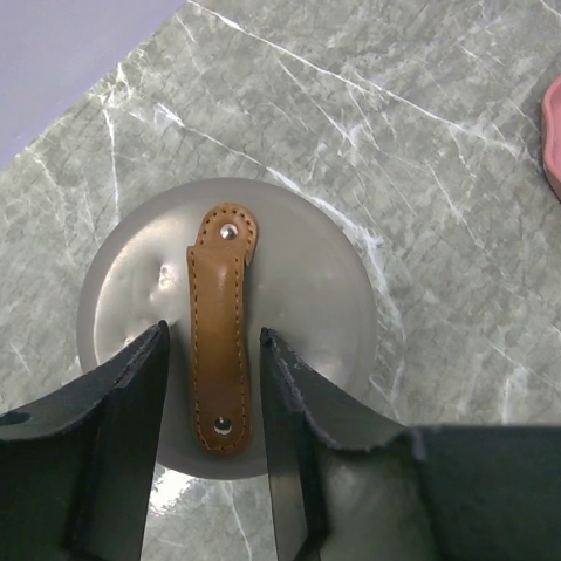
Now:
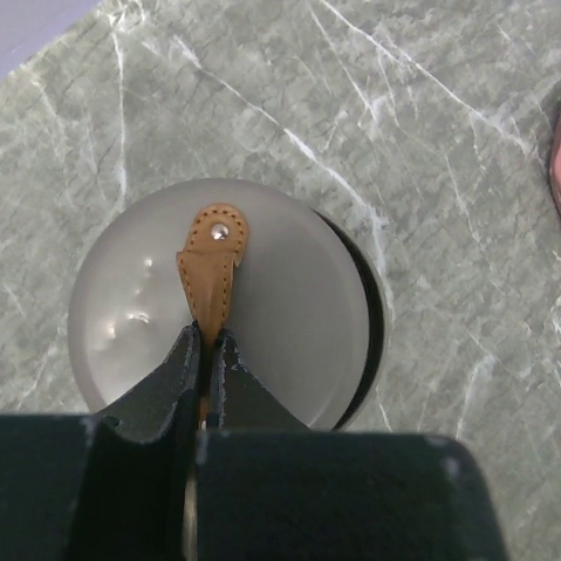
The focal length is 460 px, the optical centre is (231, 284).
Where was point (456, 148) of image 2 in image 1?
[441, 161]
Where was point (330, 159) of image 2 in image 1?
[315, 189]
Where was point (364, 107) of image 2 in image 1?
[342, 137]
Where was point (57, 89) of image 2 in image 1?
[57, 163]
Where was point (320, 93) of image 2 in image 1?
[297, 131]
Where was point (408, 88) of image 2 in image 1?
[382, 114]
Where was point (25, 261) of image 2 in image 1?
[30, 320]
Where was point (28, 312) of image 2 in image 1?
[34, 369]
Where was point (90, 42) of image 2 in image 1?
[85, 120]
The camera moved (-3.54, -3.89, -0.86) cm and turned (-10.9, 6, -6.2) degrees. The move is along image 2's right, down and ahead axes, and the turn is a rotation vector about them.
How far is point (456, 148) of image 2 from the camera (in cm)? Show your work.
Same point in image 1: (441, 161)
Lens distortion: small
With the camera's turn undone = (441, 161) rotated by (10.9, -6, 6.2) degrees = (414, 91)
Shift in y = 91 − 148 = -57 px
Pixels from centre = 91 − 284 = -193 px
Depth = (focal length × move down − pixels from centre × move ahead) / shift = (460 × (-3.89) − (-193) × (-0.86)) / (-57) = (-1789.4 − 165.98) / (-57) = -1955.38 / (-57) = 34.3 cm
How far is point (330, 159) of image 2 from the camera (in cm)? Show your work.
Same point in image 1: (315, 189)
Lens distortion: small
With the camera's turn undone = (315, 189) rotated by (10.9, -6, 6.2) degrees = (284, 103)
Shift in y = 103 − 159 = -56 px
Pixels from centre = 103 − 284 = -181 px
Depth = (focal length × move down − pixels from centre × move ahead) / shift = (460 × (-3.89) − (-181) × (-0.86)) / (-56) = (-1789.4 − 155.66) / (-56) = -1945.06 / (-56) = 34.7 cm
